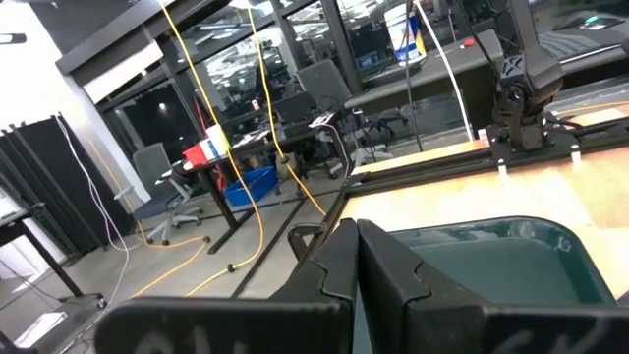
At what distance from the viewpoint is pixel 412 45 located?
47.83 inches

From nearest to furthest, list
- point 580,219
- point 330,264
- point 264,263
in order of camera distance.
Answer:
point 330,264
point 580,219
point 264,263

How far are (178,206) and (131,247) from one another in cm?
85.4

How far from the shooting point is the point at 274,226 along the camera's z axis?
9.286ft

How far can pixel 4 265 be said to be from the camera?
341.2 cm

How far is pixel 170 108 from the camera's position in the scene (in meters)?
4.150

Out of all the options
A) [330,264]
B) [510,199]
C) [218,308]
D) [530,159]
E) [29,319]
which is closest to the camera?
[218,308]

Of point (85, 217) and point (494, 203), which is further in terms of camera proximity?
point (85, 217)

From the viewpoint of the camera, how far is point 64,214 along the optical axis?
390.0 centimetres

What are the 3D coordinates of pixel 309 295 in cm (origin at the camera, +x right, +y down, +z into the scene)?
(-0.1, 2.1, 5.9)

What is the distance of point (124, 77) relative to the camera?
3990 millimetres

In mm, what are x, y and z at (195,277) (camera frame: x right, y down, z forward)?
(-985, 788, 2553)

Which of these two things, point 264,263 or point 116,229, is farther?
point 116,229

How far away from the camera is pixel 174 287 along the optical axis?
253.1 cm

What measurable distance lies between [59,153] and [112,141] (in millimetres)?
687

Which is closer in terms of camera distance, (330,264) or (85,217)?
(330,264)

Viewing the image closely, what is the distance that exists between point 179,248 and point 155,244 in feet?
1.879

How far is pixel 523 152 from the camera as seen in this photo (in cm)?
56.4

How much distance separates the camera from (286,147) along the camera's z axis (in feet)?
7.509

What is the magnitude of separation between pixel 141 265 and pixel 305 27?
3012 mm

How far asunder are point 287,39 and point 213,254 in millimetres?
2310

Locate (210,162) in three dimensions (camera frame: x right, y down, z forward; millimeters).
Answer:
(-799, -131, 2386)

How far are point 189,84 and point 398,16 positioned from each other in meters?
3.297
